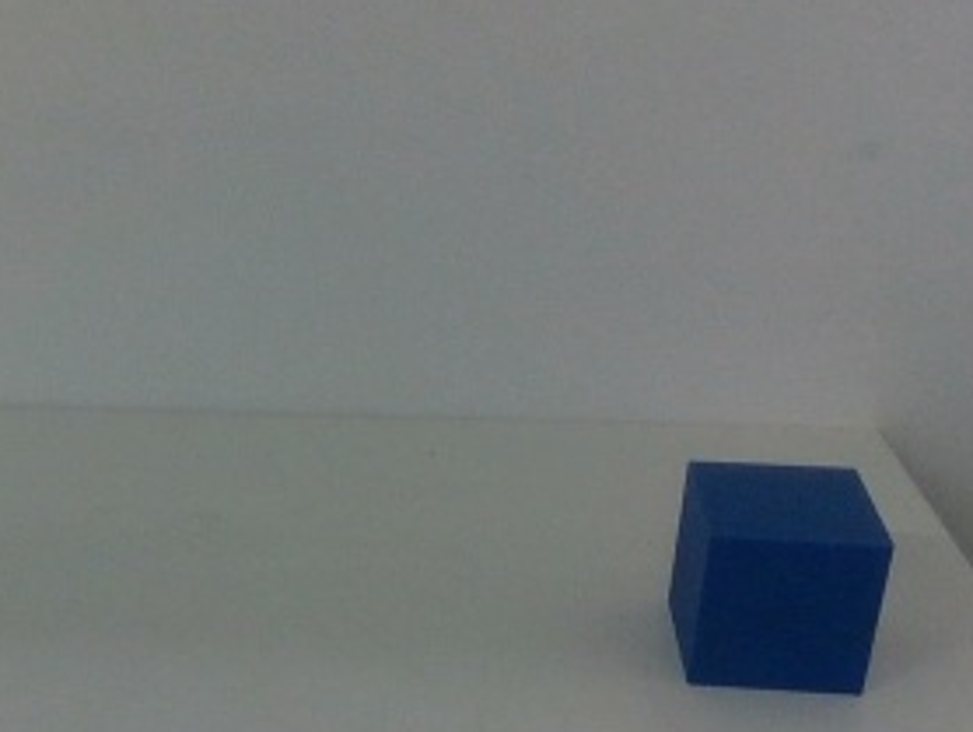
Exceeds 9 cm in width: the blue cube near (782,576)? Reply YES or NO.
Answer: NO
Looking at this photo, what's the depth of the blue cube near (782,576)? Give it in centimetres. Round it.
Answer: roughly 46 cm
